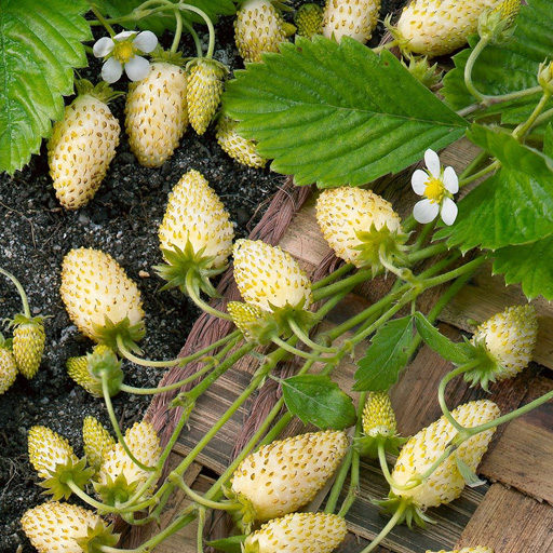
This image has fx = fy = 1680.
* **depth at the white strawberry near column 82, row 145:** 33.7 cm
* **the strawberry flower near column 435, row 190 depth value:** 32.5 cm
* **depth to the large green leaf near column 338, row 111:** 33.5 cm
* **the green calyx near column 186, row 267 depth estimate:** 32.5 cm
* **camera range to the spot at pixel column 70, row 387:** 34.3 cm
* **Euclidean the white strawberry near column 82, row 145–the green calyx near column 186, row 267:** 3.5 cm
* **spatial distance the spot at pixel column 539, row 352 to the strawberry flower near column 435, row 190:** 4.0 cm
* **camera-to-spot at pixel column 358, row 454 distance:** 32.6 cm
